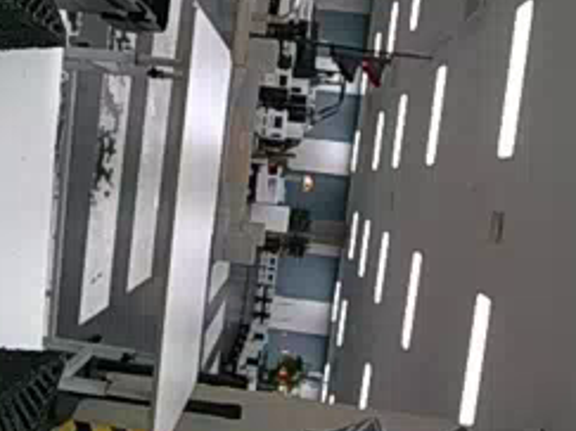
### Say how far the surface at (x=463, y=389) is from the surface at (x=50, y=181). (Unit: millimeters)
4777 mm

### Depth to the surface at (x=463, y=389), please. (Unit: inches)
185.0 in

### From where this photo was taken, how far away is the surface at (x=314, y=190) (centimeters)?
1264.0 cm

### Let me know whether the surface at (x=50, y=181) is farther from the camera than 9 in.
Yes

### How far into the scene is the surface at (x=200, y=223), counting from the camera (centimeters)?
156.2 cm

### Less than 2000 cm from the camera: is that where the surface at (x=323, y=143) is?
Yes

